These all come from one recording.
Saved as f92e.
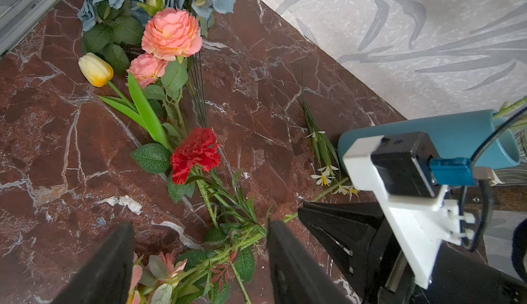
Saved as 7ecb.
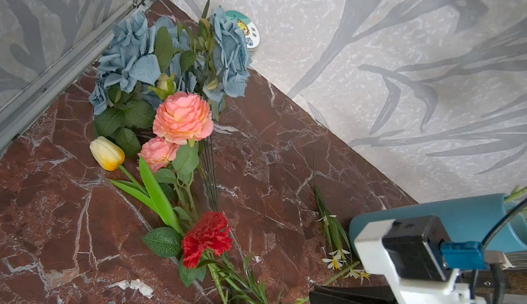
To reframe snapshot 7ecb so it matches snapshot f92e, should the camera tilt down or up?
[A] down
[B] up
[A] down
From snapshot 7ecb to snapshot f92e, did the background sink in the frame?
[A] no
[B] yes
[A] no
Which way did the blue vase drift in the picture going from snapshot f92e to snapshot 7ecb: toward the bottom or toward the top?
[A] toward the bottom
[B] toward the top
[A] toward the bottom
